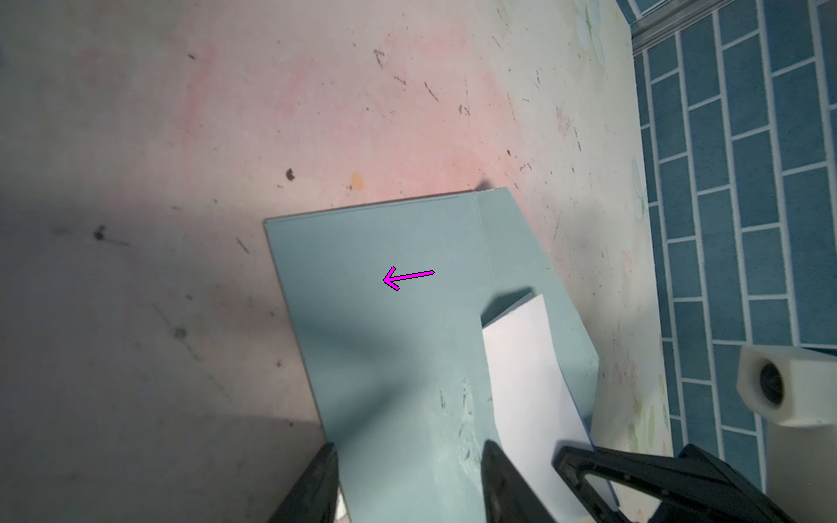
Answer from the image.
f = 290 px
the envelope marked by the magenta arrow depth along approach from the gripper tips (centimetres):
4.5
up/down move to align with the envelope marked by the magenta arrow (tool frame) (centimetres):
up by 3.6
